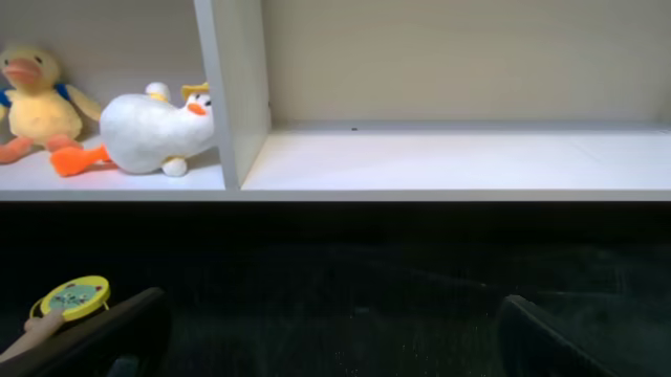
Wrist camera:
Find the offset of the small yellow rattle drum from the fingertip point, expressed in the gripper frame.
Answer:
22.0 centimetres left; 14.4 centimetres down; 13.7 centimetres forward.
